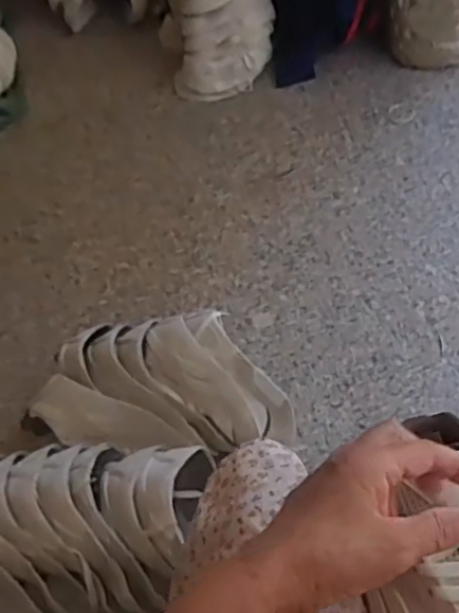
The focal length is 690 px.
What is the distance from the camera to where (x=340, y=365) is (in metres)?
1.010

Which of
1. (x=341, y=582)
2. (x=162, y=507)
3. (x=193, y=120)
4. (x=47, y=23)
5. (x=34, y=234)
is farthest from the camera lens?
(x=47, y=23)

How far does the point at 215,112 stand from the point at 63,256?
44.0cm

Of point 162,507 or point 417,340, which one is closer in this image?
point 162,507

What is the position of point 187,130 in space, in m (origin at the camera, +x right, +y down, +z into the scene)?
(-0.070, -0.334, 1.427)

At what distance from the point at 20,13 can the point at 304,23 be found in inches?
27.18

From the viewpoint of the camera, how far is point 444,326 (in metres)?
1.019

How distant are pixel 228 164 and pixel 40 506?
759mm

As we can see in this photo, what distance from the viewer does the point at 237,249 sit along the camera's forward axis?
1.203 m

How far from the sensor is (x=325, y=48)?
4.917 feet

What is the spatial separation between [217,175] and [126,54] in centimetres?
46.6

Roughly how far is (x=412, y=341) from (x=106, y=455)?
1.538 feet

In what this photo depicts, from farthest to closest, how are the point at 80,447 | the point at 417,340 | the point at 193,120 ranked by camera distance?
the point at 193,120, the point at 417,340, the point at 80,447

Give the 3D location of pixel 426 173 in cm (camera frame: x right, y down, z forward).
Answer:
(36.0, -24.0, 123.7)

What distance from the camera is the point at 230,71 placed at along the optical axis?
1477 millimetres

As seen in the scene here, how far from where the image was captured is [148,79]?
157.0 cm

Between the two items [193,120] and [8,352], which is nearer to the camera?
[8,352]

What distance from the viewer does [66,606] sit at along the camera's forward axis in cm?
83.2

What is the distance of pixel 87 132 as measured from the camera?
4.843 ft

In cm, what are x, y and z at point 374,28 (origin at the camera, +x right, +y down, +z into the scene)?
(31.6, -58.3, 150.0)

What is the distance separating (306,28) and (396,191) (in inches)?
18.86

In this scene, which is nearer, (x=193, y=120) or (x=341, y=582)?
(x=341, y=582)

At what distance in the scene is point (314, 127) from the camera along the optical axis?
4.526 feet
